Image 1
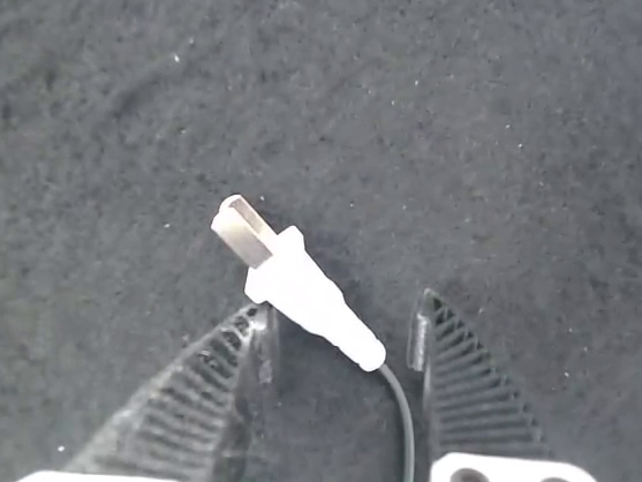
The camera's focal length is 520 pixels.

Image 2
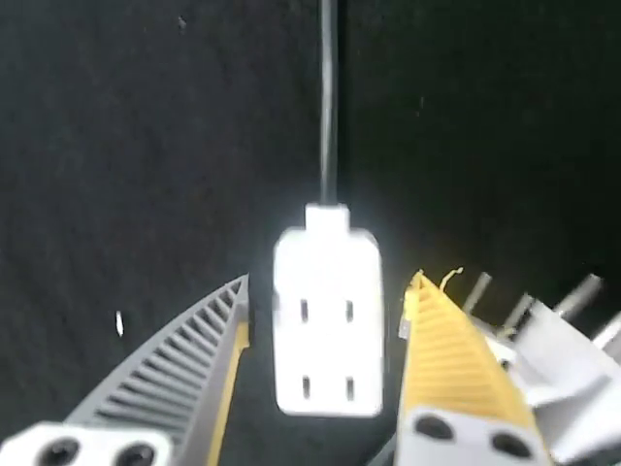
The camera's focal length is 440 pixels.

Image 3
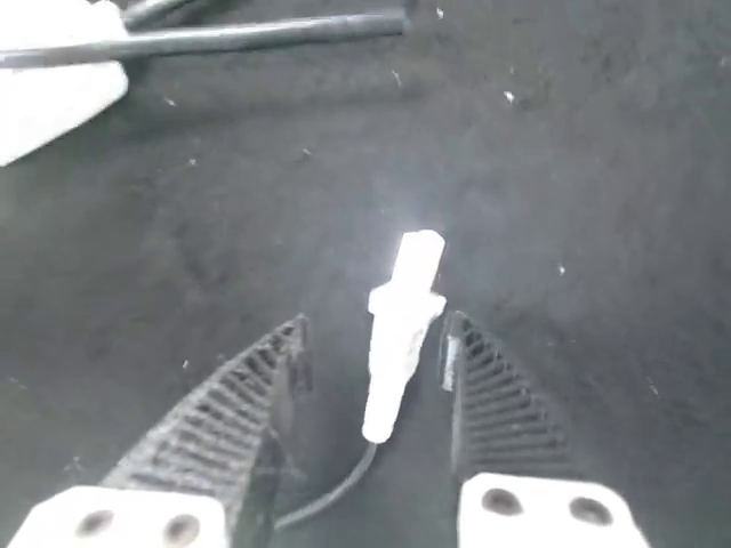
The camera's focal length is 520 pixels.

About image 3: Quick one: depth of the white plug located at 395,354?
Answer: 13.4 centimeters
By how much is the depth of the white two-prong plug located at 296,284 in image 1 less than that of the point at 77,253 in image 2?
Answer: 2.7 centimeters
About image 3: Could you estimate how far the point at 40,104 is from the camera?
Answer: 13.3 centimeters
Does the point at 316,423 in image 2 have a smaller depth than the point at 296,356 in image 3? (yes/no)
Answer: no
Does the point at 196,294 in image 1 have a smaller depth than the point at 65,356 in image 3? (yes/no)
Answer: yes
